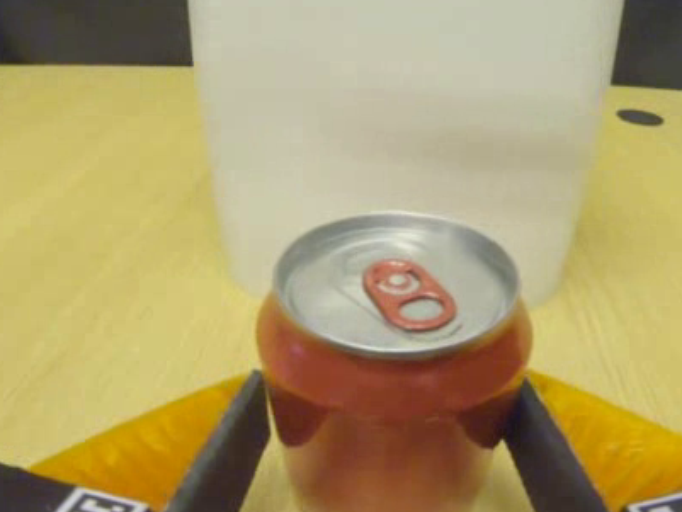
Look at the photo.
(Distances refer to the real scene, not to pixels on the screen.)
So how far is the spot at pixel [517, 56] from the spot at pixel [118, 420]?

9.0 inches

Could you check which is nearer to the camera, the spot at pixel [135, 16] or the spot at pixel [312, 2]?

the spot at pixel [312, 2]

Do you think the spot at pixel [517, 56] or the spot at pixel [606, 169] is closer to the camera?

the spot at pixel [517, 56]

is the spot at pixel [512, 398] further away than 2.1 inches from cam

yes

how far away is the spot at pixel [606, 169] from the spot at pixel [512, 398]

13.9 inches

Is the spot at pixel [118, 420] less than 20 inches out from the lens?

yes

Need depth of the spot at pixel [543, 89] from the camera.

7.6 inches

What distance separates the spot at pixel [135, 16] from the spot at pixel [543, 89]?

26.2 inches

